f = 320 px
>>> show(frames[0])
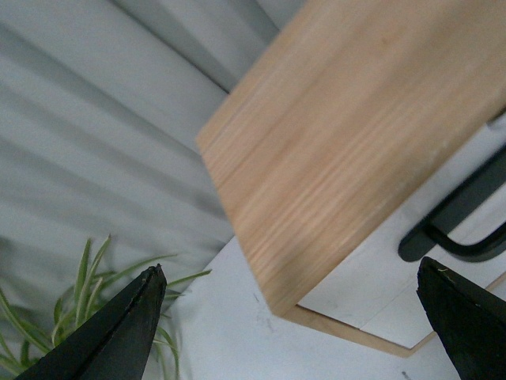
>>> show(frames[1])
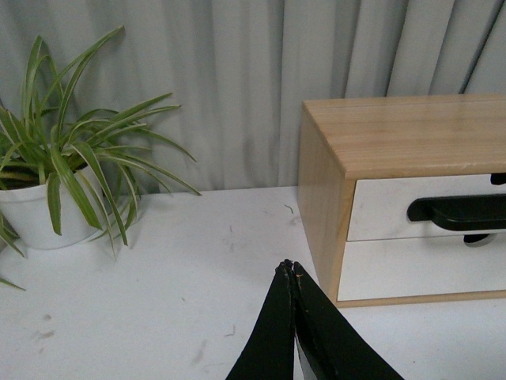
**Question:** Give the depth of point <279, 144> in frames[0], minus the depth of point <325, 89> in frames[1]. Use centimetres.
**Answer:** -32.1cm.

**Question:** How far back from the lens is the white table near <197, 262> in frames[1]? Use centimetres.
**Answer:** 51.0cm.

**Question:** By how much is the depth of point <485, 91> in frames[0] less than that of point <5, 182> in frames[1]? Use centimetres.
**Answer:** 33.3cm.

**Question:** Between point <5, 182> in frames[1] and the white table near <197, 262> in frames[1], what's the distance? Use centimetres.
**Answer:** 32.3cm.

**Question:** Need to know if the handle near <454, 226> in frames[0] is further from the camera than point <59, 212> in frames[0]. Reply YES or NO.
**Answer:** NO.

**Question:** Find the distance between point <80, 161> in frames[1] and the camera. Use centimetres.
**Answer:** 51.7cm.

